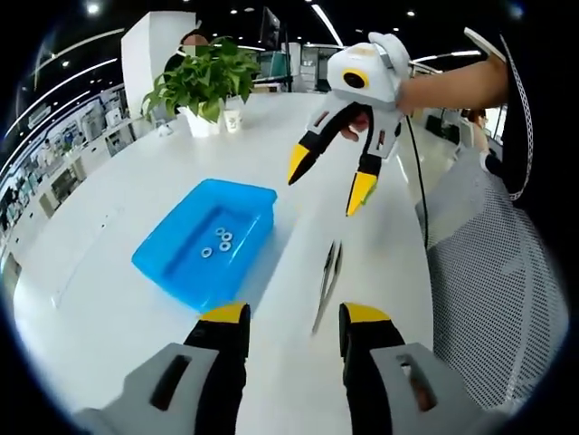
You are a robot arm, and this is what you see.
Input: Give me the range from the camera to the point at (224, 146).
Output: 0.491 meters.
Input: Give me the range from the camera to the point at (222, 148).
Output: 0.480 meters.
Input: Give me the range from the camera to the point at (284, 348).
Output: 0.153 meters.
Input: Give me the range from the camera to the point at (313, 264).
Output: 0.226 meters.
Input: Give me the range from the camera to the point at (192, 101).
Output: 0.407 meters.
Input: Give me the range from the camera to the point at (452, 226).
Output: 0.234 meters.
